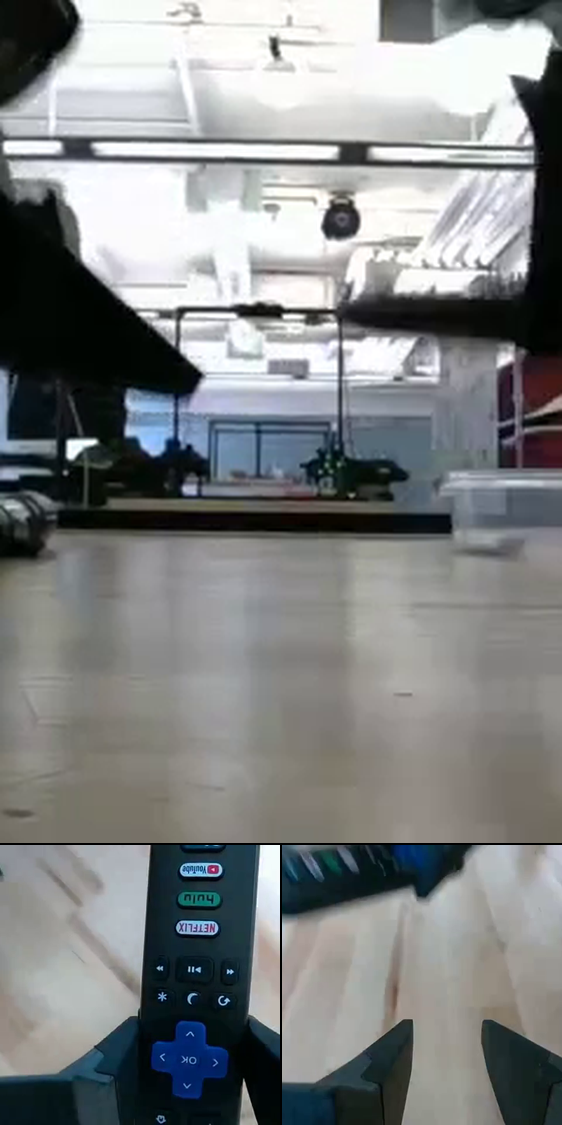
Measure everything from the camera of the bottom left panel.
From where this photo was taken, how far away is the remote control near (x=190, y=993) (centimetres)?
Roughly 8.7 cm
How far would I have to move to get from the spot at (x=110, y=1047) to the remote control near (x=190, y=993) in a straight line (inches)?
Roughly 1.3 in
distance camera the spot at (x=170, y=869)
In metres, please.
Roughly 0.090 m
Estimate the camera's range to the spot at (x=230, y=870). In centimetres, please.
Roughly 8.5 cm
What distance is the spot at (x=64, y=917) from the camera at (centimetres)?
Roughly 20.6 cm
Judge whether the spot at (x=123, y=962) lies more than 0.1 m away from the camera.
Yes
